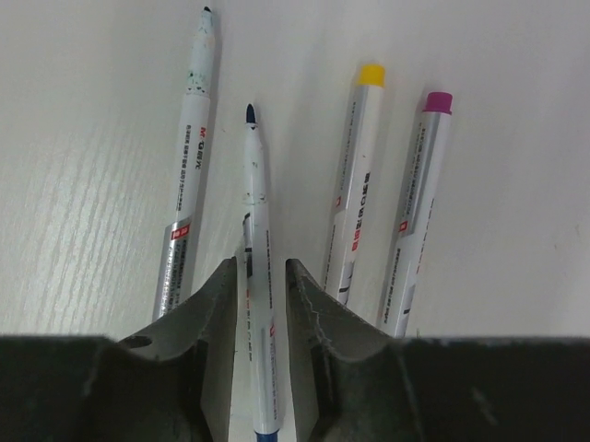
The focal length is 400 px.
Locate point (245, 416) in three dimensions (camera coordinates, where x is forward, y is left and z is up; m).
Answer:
(0.165, 0.021, -0.082)

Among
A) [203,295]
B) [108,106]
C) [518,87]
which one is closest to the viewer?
[203,295]

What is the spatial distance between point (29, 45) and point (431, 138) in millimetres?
149

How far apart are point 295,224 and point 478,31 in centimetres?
10.1

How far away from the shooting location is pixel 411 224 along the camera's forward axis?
158mm

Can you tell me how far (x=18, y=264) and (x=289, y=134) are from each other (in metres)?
0.114

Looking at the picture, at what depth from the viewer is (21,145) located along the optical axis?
0.451ft

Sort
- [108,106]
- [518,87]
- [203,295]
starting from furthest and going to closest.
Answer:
[518,87], [108,106], [203,295]

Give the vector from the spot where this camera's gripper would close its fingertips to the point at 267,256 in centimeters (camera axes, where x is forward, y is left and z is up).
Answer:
(0.2, -0.2, 0.4)

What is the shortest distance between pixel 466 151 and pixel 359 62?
5.5 cm

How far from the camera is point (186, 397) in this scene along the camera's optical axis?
0.198 ft

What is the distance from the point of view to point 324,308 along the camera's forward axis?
95mm

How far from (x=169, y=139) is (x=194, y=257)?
4.6cm

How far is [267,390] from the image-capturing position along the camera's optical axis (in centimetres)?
15.5

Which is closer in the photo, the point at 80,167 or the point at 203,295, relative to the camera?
the point at 203,295

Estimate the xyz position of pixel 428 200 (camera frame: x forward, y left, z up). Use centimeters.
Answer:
(15.7, -5.1, 0.8)

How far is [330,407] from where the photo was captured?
0.061 metres

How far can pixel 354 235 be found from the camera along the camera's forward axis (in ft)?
0.506

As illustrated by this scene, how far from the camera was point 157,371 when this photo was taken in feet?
0.146

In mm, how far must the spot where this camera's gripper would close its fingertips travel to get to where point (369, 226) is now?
45

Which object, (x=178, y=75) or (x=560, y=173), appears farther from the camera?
(x=560, y=173)

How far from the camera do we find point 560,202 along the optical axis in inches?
6.73

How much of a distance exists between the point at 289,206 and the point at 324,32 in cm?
6.6

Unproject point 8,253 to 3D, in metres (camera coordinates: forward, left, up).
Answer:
(0.142, 0.108, -0.012)

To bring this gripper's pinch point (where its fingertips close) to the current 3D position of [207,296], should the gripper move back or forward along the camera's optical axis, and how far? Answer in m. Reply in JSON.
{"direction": "back", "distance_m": 0.047}

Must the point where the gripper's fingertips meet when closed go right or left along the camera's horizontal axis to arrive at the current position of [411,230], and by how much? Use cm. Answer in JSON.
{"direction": "right", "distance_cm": 5.8}

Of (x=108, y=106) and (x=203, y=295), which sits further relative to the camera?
(x=108, y=106)
